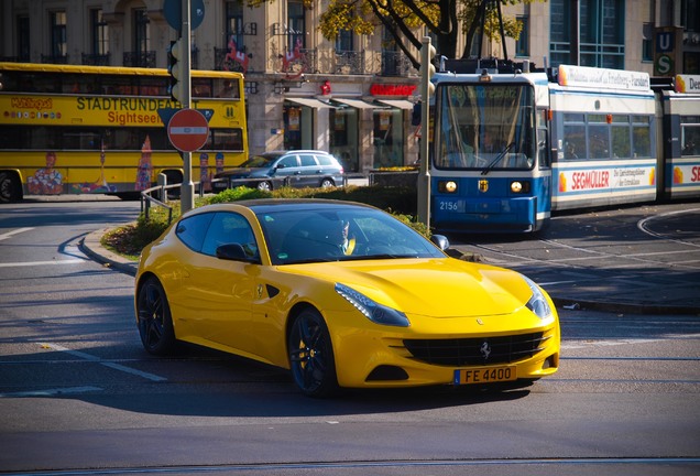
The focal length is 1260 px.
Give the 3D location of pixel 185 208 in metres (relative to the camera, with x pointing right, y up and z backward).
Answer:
(-2.44, 0.43, -18.73)

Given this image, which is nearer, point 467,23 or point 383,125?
point 467,23

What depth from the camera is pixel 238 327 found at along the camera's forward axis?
973 cm

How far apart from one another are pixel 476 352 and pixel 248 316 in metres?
1.89

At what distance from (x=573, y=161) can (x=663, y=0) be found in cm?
4230

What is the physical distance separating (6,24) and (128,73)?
87.3 ft

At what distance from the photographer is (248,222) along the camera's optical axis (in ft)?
33.0

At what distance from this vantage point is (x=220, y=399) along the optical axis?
29.2 feet

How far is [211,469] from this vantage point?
21.5 ft

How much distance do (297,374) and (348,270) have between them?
845 millimetres

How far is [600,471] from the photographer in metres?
6.57

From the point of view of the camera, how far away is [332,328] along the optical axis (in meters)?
8.62

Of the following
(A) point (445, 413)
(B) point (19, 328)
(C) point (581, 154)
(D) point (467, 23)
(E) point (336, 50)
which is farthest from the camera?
(E) point (336, 50)

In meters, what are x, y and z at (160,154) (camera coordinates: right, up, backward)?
(-5.92, 2.59, -39.47)

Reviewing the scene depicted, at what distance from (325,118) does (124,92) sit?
71.0ft

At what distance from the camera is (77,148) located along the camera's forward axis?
124 ft

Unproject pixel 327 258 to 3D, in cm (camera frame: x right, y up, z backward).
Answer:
(-17, -16, -964)

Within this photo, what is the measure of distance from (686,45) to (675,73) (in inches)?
1200

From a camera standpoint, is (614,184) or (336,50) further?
(336,50)

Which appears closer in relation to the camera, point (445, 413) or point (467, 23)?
point (445, 413)

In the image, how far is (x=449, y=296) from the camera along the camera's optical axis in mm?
8891

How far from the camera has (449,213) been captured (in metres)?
23.8

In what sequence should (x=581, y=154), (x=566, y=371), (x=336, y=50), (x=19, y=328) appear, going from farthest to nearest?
(x=336, y=50)
(x=581, y=154)
(x=19, y=328)
(x=566, y=371)
